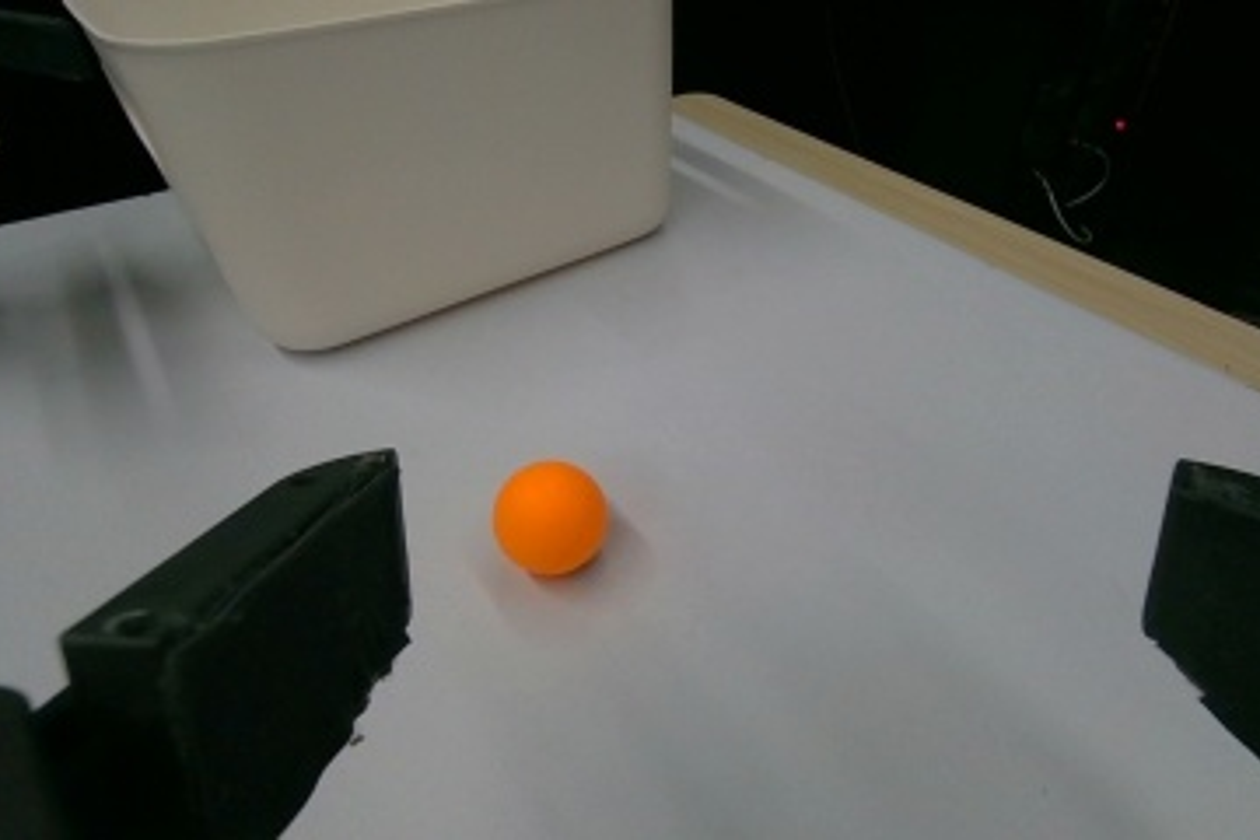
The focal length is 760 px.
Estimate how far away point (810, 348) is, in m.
0.38
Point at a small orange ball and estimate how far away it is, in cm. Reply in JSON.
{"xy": [547, 505], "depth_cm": 25.6}
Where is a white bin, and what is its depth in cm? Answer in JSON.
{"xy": [407, 148], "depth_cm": 33.8}
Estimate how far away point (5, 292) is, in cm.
42.7
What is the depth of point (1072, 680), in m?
0.24
